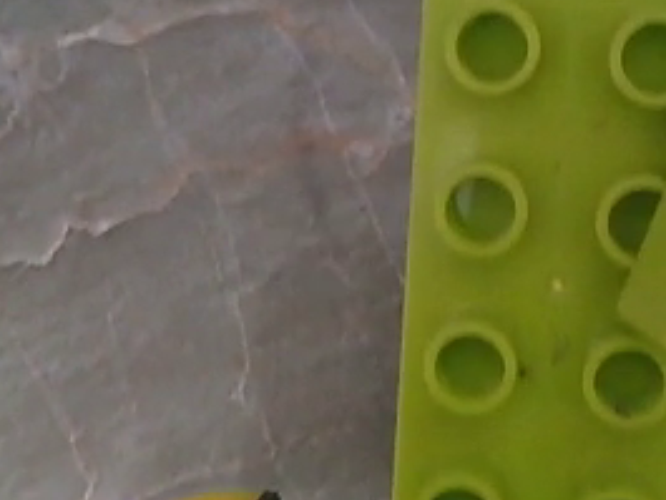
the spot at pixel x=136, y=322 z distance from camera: 0.12 meters
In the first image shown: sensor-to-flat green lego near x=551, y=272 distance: 0.10 meters
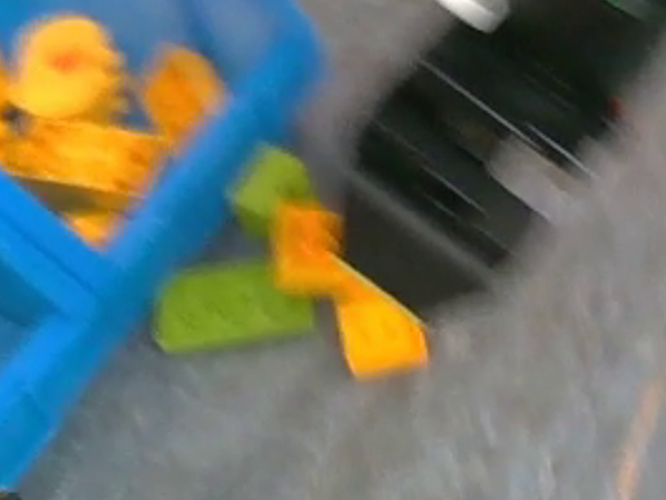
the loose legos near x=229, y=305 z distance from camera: 0.44 meters
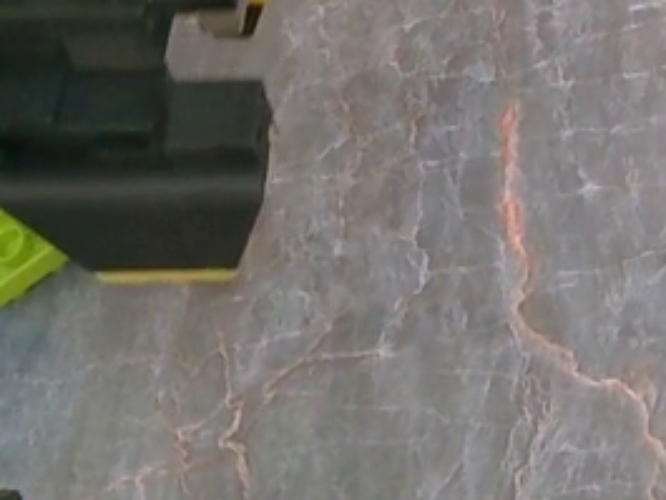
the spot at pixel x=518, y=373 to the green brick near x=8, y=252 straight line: 0.18 meters
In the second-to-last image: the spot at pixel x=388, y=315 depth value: 0.42 meters
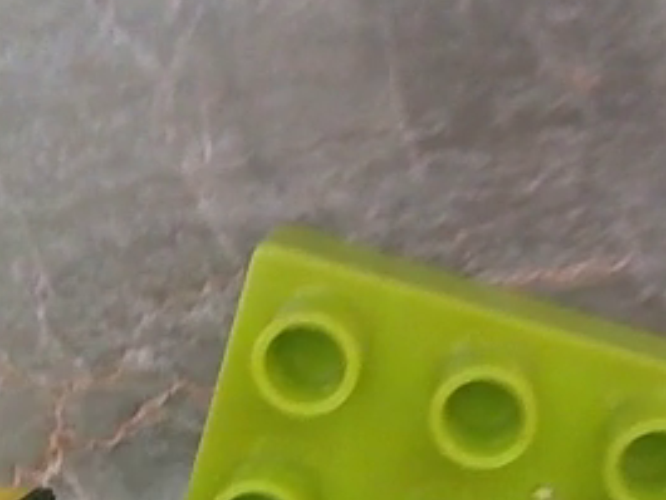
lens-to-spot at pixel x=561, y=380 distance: 0.08 meters
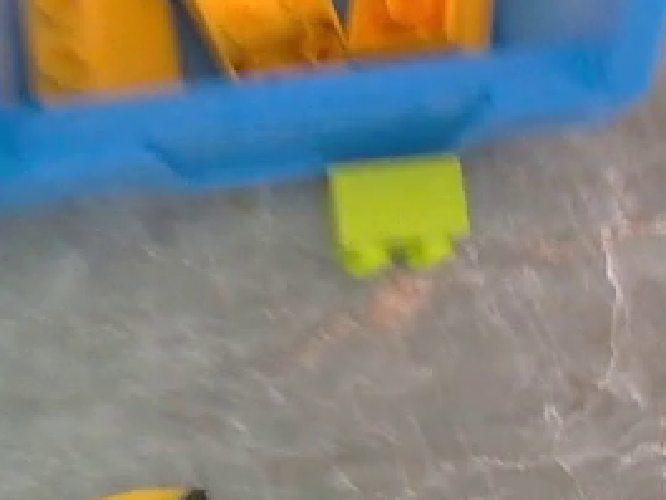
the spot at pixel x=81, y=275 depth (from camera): 0.26 meters
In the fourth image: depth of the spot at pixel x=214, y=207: 0.10 meters
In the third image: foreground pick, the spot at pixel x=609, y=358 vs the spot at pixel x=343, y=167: the spot at pixel x=609, y=358
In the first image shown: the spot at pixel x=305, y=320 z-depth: 0.12 meters
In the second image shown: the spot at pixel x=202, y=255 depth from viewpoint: 0.46 meters
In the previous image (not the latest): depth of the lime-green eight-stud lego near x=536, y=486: 0.09 meters
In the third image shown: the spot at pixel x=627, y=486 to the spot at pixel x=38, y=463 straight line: 0.18 meters
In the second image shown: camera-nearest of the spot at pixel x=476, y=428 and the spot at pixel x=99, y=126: the spot at pixel x=476, y=428
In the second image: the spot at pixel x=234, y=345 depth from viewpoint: 0.44 meters
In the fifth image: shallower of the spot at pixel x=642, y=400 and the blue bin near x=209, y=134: the blue bin near x=209, y=134
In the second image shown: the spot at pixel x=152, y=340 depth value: 0.45 meters
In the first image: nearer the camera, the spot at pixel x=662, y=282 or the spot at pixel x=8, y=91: the spot at pixel x=662, y=282
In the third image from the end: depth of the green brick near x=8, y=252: 0.36 meters
